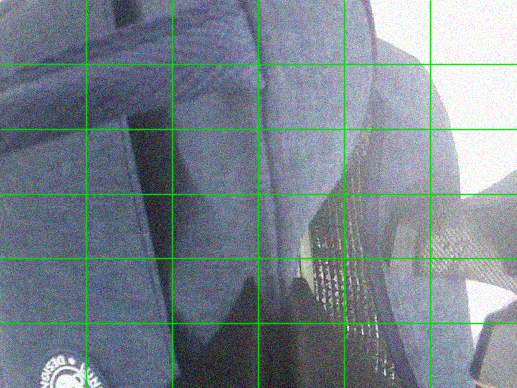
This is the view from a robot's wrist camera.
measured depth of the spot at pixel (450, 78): 56.9 centimeters
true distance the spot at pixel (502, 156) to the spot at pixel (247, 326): 73.7 centimeters
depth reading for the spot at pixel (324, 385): 7.2 centimeters
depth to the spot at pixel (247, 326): 9.1 centimeters
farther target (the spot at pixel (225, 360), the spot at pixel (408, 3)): The spot at pixel (408, 3)
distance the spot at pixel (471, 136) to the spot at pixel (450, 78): 10.1 centimeters
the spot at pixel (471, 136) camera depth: 62.6 centimeters
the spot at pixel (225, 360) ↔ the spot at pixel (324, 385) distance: 1.8 centimeters
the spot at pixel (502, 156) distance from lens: 71.4 centimeters
